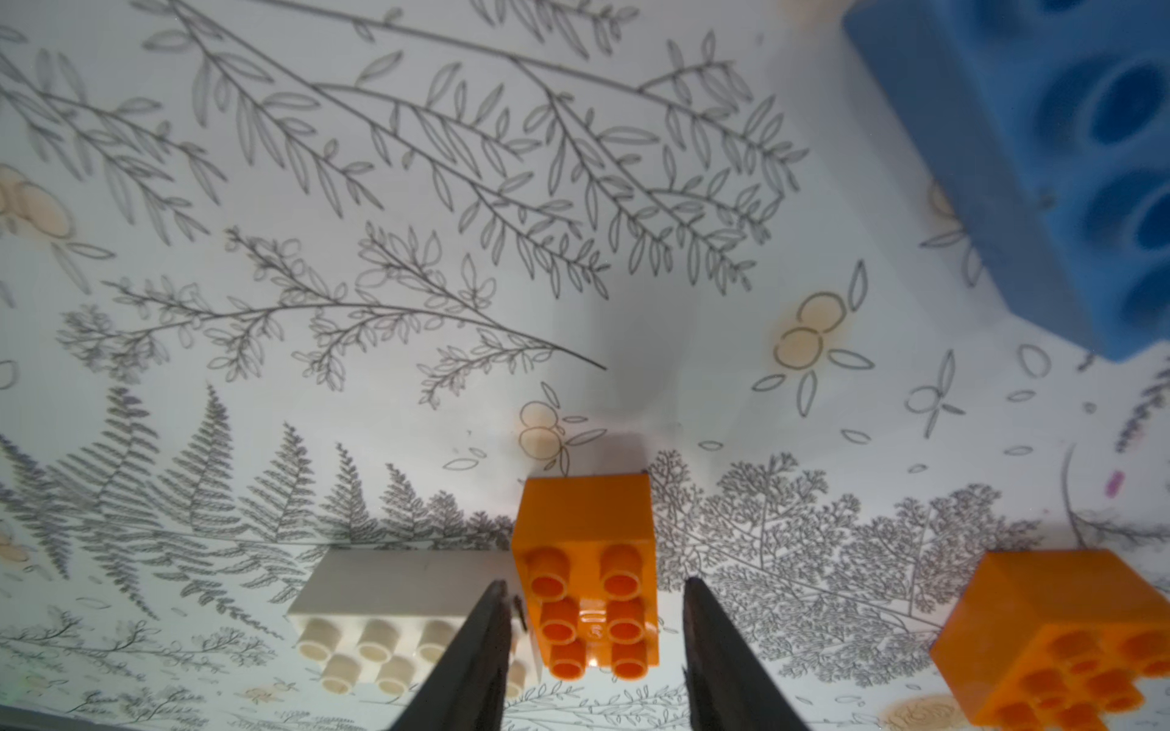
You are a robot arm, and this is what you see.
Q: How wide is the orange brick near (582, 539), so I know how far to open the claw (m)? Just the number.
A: 0.030
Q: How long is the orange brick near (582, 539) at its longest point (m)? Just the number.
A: 0.047
